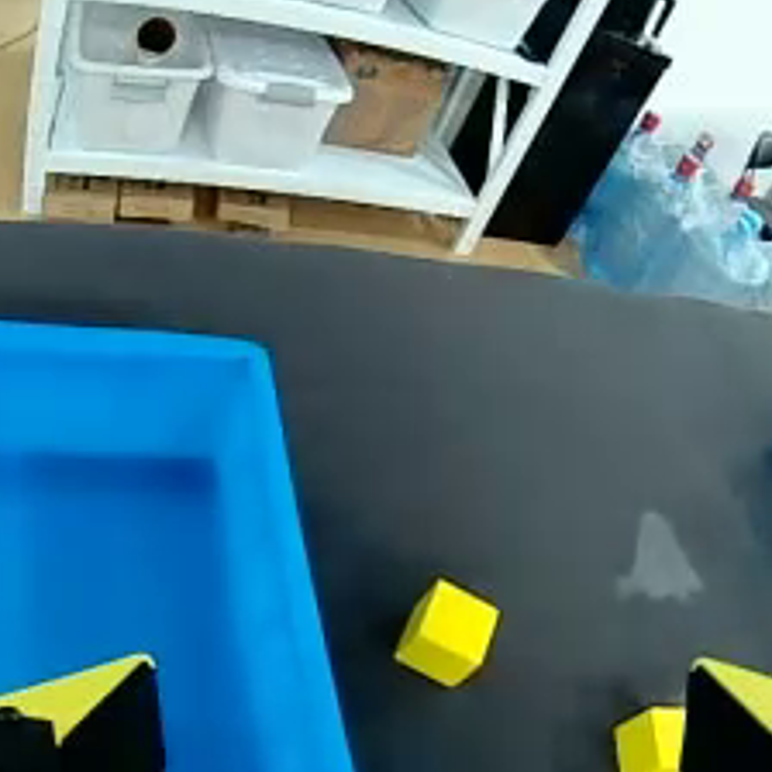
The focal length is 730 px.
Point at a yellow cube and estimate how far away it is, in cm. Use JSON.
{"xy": [449, 628], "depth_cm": 29.0}
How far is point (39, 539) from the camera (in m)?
0.27
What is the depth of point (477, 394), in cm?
43.6
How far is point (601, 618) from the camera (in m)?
0.36
